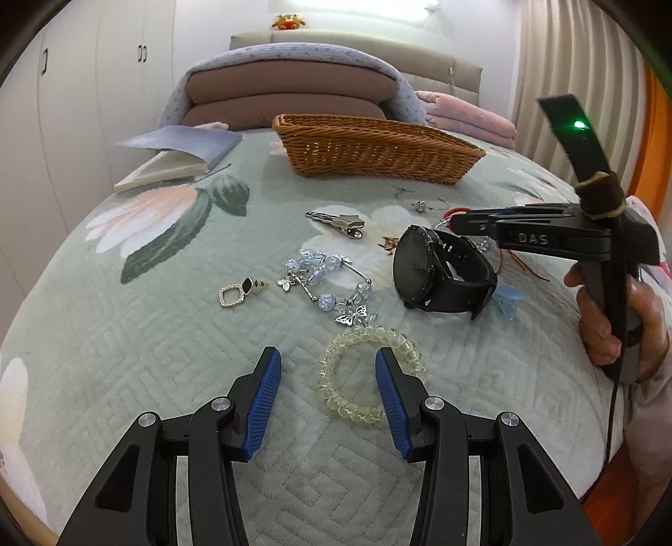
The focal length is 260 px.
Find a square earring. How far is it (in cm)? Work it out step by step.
Location: (235, 292)
Opposite edges: (219, 301), (265, 281)
Span in the image = √((265 − 219)² + (301 − 281)²) = 50 px
Physical span ≈ 3.0 cm
Depth = focal length × physical span / span in the image = 260 × 3.0 / 50 = 15.6 cm
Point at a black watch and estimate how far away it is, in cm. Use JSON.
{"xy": [437, 273], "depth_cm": 12.5}
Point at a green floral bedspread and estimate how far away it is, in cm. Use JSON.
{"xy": [126, 336], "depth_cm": 11.5}
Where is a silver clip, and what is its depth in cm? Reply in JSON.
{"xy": [336, 221], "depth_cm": 20.1}
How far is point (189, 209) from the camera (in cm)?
22.6
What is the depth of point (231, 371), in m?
0.11
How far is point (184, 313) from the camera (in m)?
0.13
